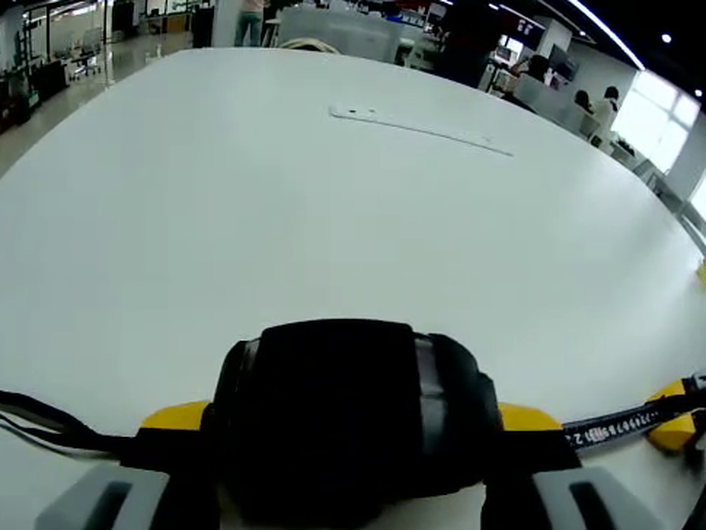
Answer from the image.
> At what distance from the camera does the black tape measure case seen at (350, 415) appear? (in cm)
6.5
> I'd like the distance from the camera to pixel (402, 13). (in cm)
410.9
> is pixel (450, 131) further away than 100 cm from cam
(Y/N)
N
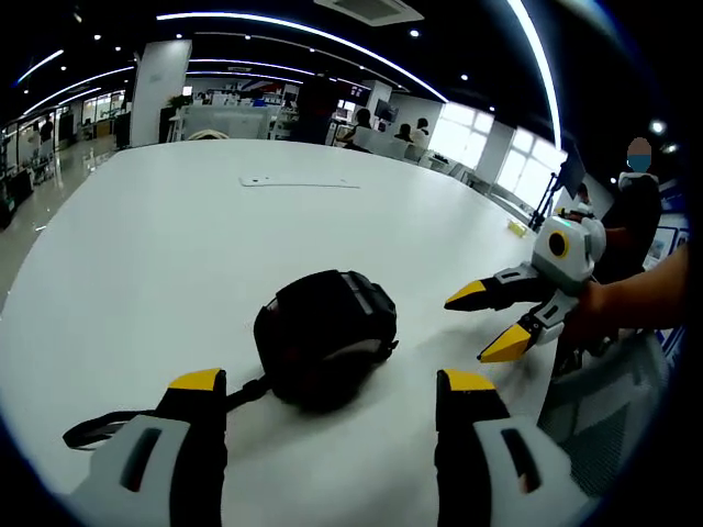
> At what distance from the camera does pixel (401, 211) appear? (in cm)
51.6
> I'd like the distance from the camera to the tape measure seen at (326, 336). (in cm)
10.7
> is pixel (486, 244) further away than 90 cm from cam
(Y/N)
N
